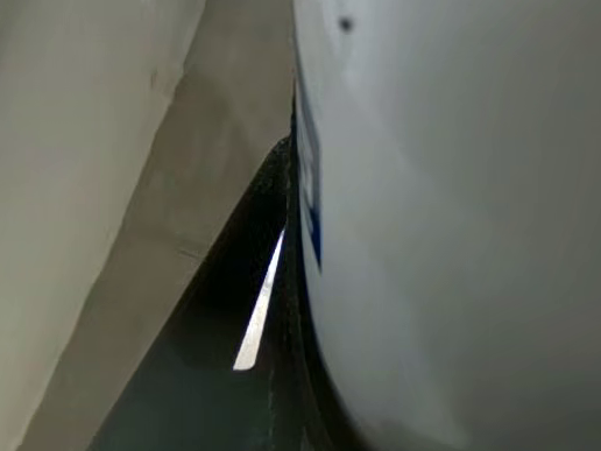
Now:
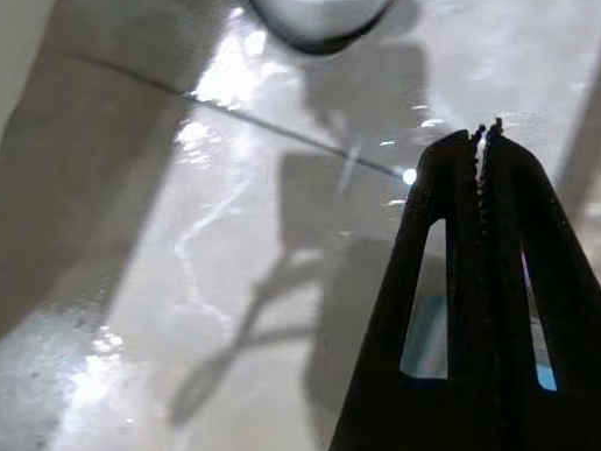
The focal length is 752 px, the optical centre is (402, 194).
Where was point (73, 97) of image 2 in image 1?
[146, 272]
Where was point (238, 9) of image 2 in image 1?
hidden
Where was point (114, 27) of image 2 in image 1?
[183, 212]
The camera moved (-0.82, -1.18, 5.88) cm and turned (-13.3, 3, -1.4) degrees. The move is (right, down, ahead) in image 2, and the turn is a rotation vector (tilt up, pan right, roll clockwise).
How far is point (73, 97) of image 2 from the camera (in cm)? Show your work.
Match in image 1: (146, 272)
Lens distortion: small
Corrected for the turn = (146, 272) rotated by (13.3, -3, 1.4) degrees = (100, 89)
Shift in x = 100 - 73 = 27 px
Pixels from centre = 100 - 402 = -302 px
Depth = (focal length * move right - pixels from centre * move ahead) / shift = (752 * (-0.82) - (-302) * 5.88) / 27 = (-616.64 - (-1775.76)) / 27 = 1159.12 / 27 = 42.9 cm
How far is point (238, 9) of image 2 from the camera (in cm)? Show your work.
Match in image 1: hidden, so can't triangulate
Depth ≈ 44.7 cm
